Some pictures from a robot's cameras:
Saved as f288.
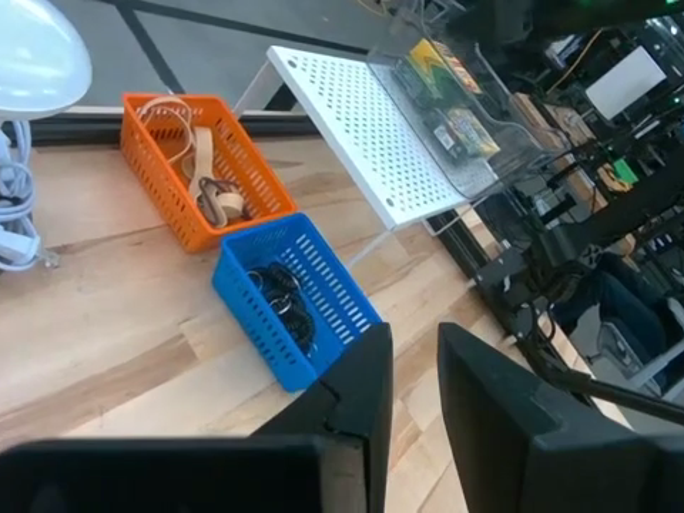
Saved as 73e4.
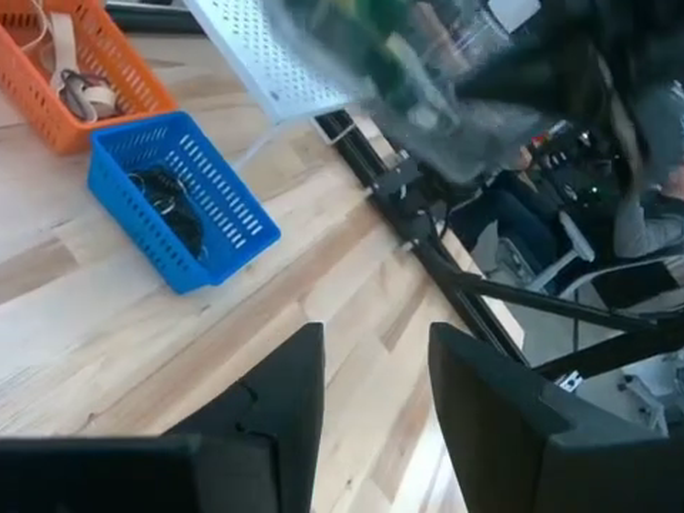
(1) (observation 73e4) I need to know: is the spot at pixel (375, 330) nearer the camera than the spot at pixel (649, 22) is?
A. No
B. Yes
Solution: A
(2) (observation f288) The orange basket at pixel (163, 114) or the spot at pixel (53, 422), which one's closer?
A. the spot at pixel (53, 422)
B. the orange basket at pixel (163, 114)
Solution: A
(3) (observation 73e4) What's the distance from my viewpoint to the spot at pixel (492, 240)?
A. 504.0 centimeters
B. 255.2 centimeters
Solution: B
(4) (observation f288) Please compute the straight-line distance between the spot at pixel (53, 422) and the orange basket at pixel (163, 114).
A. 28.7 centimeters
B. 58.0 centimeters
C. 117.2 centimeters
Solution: A
